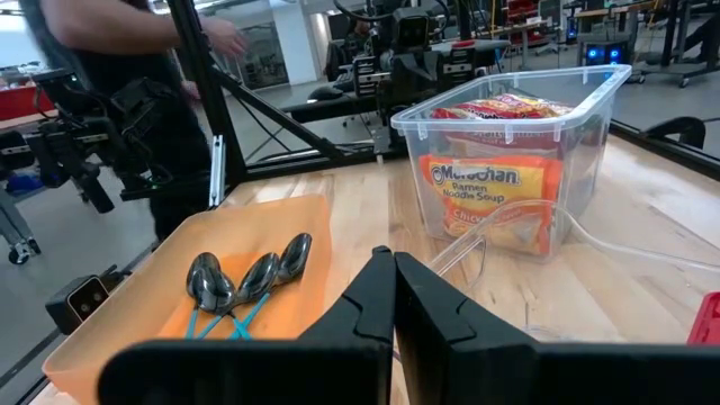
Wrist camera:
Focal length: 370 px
<question>Depth to the surface at (377, 318), please. (Unit: centimeters)</question>
<answer>6.5</answer>
<question>Depth to the surface at (177, 165), please. (Unit: centimeters)</question>
<answer>85.4</answer>
<question>Depth to the surface at (25, 324), please. (Unit: centimeters)</question>
<answer>203.8</answer>
<question>Depth to the surface at (691, 299), please. (Unit: centimeters)</question>
<answer>29.3</answer>
